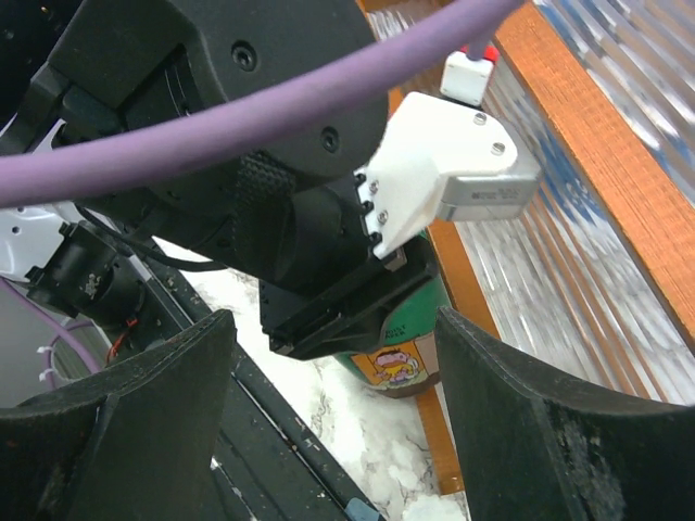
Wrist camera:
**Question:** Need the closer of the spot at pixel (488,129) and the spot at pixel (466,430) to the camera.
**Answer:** the spot at pixel (466,430)

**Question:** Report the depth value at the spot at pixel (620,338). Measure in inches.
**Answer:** 15.4 inches

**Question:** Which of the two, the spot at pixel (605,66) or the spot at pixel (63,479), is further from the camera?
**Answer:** the spot at pixel (605,66)

